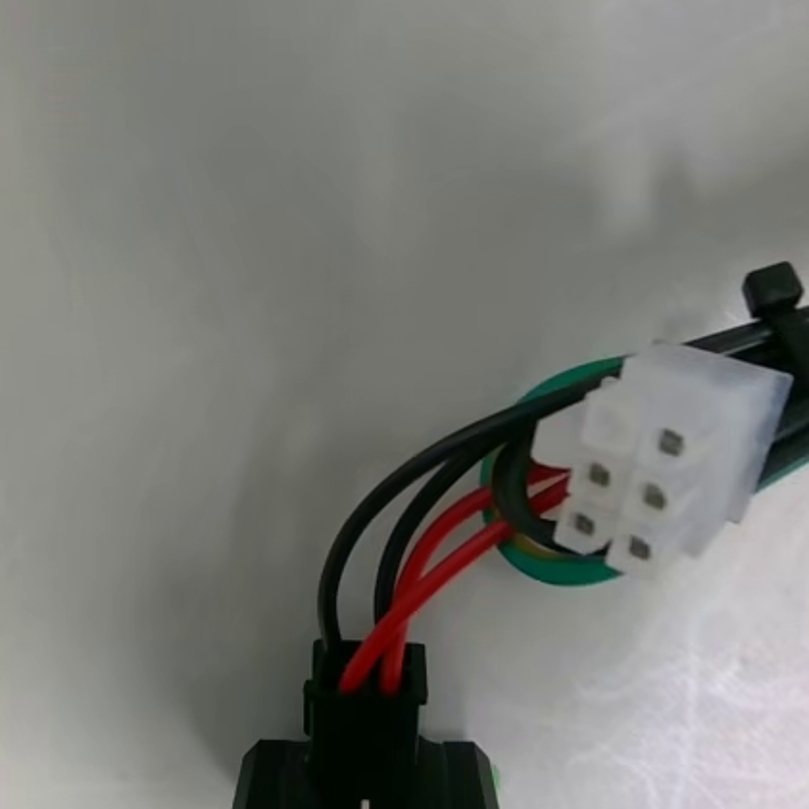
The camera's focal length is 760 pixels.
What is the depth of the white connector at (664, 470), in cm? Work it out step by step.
Real size ~ 2.1 cm
Edges: (636, 573), (699, 351)
Size in the image = sqrt((699 - 636)**2 + (573 - 351)**2) = 231 px
Distance = focal length * real size / size in the image = 760 * 2.1 / 231 = 6.9 cm
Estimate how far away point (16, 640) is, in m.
0.10
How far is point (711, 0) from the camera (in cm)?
7.9
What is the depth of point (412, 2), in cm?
7.9
